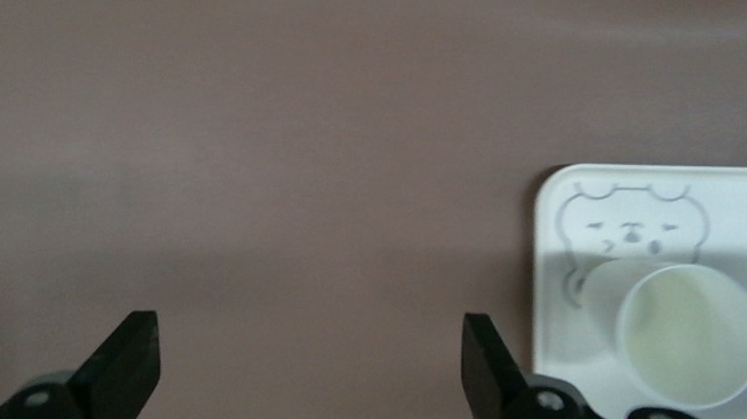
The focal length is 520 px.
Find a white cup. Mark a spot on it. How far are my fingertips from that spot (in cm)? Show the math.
Where the fingertips would meet: at (310, 340), depth ≈ 16.4 cm
White cup: at (679, 325), depth ≈ 35.2 cm
Forward = object depth − fingertip depth = 35.2 − 16.4 = 18.8 cm
Right of the fingertips ≈ 24.2 cm
Down from the fingertips ≈ 6.2 cm
Total distance = √(forward² + right² + down²) = √(18.8² + 24.2² + 6.2²) = 31.3 cm
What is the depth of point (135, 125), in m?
0.398
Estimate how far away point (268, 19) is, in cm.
39.5
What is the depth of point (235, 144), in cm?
39.1
